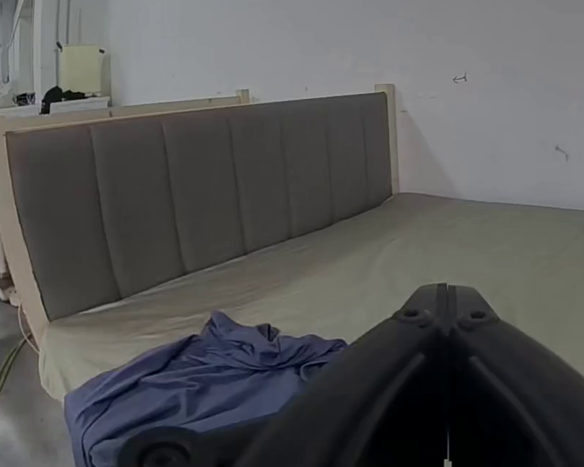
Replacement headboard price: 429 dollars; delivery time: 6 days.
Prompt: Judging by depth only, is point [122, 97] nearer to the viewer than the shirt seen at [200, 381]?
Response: Nope

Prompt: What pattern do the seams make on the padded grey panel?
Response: The seams run up and down, dividing the panel into vertical sections.

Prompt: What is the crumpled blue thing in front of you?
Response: It is a crumpled piece of blue fabric, possibly a garment.

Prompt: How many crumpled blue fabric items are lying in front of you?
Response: There is one crumpled blue fabric item.

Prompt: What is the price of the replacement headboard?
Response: The replacement headboard costs 429 dollars.

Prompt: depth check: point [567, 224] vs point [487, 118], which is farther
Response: point [487, 118]

